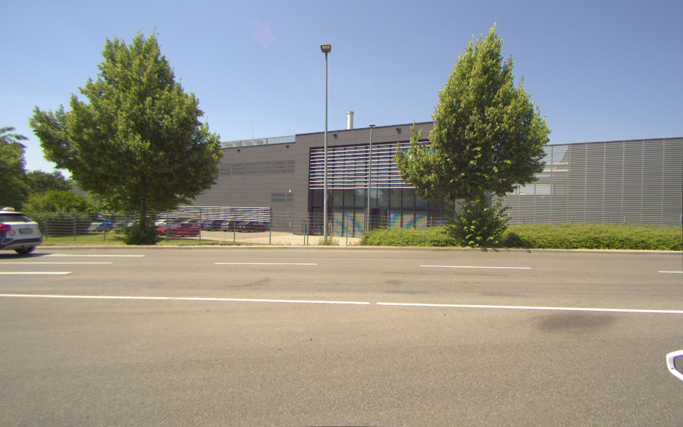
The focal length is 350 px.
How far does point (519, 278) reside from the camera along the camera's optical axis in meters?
7.86

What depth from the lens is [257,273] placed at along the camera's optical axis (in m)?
8.23

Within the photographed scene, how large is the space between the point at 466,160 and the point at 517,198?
20.0m

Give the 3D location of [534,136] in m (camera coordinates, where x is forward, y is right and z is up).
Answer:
(13.95, 7.59, 3.06)

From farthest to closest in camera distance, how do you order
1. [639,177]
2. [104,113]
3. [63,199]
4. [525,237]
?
[63,199], [639,177], [525,237], [104,113]

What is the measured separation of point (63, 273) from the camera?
26.1 ft

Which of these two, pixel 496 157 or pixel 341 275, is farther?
pixel 496 157

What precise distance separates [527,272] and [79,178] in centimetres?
1939

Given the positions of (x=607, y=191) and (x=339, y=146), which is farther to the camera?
(x=339, y=146)

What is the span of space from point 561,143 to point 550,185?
3587 millimetres

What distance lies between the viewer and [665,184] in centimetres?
2749

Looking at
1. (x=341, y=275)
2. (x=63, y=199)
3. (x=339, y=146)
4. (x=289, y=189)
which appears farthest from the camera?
(x=289, y=189)

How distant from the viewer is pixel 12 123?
33111 mm

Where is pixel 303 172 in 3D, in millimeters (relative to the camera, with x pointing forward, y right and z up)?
(41678, -4825, 5037)

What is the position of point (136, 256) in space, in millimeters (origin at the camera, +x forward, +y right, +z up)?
(10827, -6415, -1181)

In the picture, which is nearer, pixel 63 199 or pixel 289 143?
pixel 63 199

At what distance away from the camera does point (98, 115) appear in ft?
47.7

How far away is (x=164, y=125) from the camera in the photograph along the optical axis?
15.6m

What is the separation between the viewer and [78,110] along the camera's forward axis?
14.6m

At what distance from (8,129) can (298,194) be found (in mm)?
28899

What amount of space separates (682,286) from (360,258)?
7.20m

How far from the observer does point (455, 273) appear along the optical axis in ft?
27.5

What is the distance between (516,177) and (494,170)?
4.52 ft
